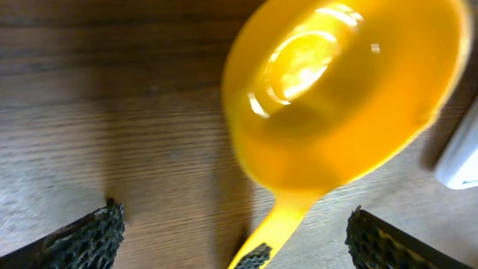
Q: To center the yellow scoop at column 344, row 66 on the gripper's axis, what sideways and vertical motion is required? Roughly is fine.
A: 4 cm to the right; 6 cm up
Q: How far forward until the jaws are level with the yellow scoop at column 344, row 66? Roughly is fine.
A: 2 cm
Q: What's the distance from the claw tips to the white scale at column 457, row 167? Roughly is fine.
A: 13 cm
